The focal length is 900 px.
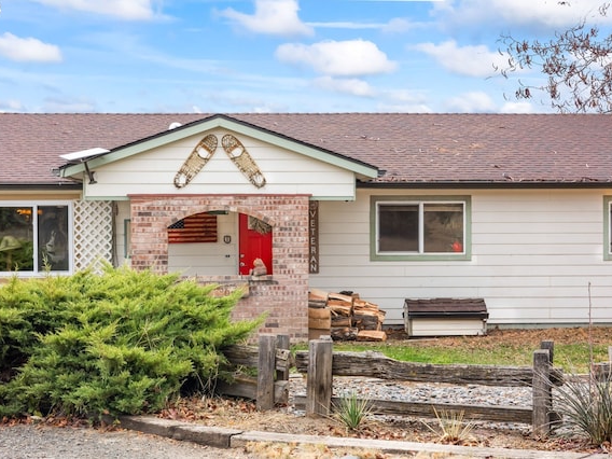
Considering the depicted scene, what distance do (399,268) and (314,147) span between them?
3.42 meters

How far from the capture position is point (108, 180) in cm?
1412

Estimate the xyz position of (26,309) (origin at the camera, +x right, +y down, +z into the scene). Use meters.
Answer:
(-2.78, 0.80, 8.88)

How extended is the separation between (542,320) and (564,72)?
19.6 ft

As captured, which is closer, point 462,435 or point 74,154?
point 462,435

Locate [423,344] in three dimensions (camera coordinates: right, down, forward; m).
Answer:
(1.95, 1.89, 14.81)

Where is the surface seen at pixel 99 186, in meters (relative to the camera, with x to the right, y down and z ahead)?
(-3.25, -0.67, 14.09)

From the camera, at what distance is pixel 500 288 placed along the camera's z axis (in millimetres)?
16571

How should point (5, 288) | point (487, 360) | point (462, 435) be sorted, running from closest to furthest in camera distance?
point (462, 435)
point (5, 288)
point (487, 360)

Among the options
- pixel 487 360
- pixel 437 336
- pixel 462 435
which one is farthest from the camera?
pixel 437 336

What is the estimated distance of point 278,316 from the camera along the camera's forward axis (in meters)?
14.4

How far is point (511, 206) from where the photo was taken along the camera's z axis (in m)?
16.6

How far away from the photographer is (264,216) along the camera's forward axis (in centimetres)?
1433

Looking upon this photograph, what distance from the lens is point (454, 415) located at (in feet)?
26.2

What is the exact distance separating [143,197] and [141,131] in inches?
205

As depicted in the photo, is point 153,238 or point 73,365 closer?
point 73,365

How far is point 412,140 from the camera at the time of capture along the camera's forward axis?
60.9 feet

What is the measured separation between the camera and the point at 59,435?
26.5 feet

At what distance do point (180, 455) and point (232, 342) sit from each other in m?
1.92

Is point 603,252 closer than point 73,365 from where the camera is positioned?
No

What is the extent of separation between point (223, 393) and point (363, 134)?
10.8 metres

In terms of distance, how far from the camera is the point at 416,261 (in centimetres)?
1640

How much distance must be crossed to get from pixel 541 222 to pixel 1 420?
1101 cm
